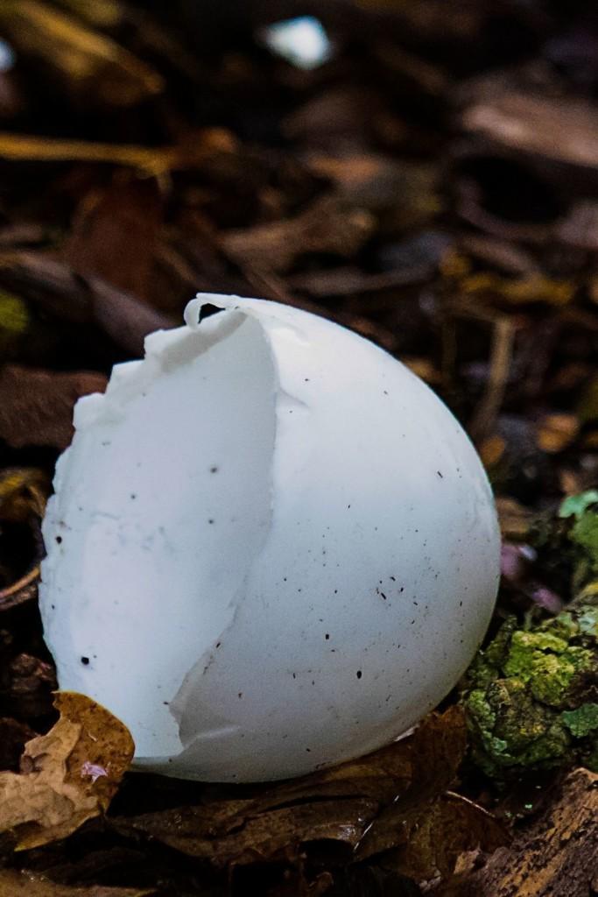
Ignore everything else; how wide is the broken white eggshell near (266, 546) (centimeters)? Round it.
3cm.
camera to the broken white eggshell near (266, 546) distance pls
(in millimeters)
87mm.
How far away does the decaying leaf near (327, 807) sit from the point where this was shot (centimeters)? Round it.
9cm.
